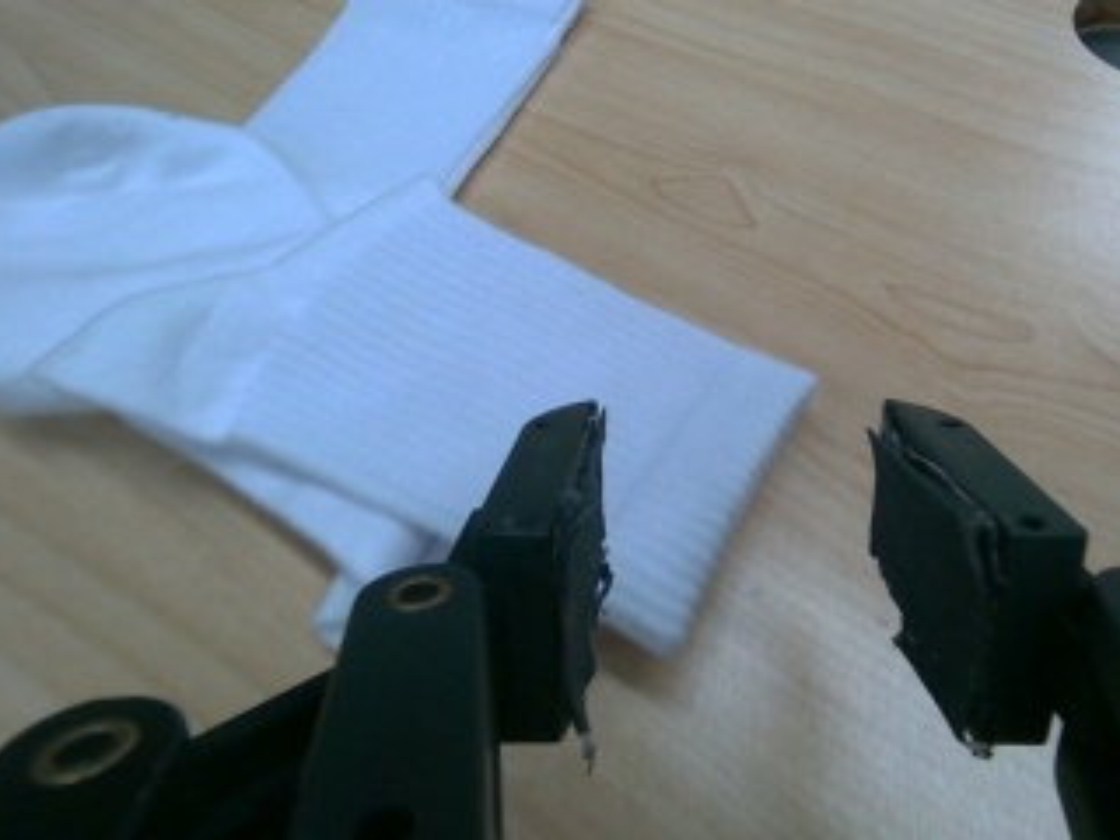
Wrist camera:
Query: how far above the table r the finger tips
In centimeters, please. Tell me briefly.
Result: The drop is 5.0 cm.
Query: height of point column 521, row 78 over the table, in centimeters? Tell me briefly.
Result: Its height is 0.0 cm.
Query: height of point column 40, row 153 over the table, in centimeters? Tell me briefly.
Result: It's 2.2 cm up.
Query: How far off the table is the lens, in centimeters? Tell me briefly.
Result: It's 15.3 cm up.
